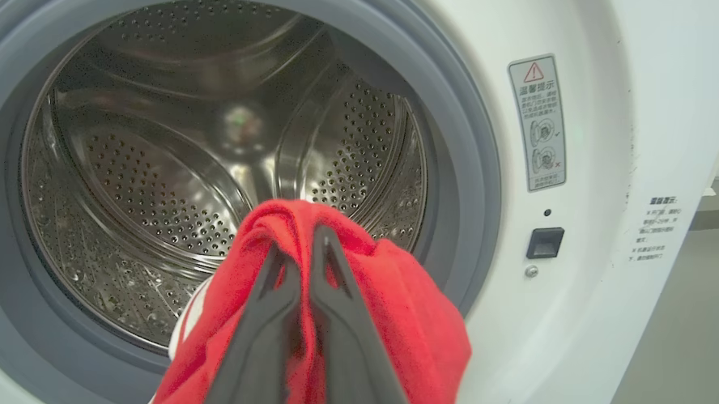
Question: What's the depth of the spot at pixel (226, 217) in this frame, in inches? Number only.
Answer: 20.2

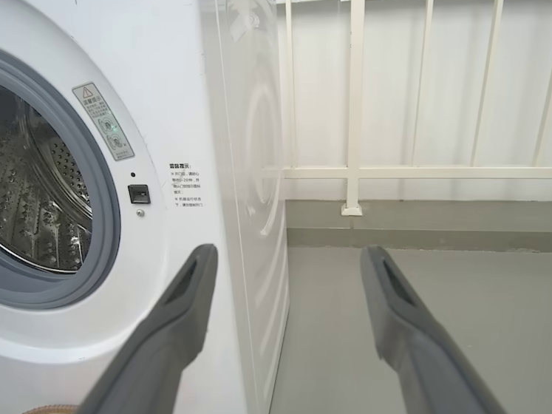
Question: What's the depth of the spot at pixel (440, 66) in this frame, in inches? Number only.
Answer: 40.8

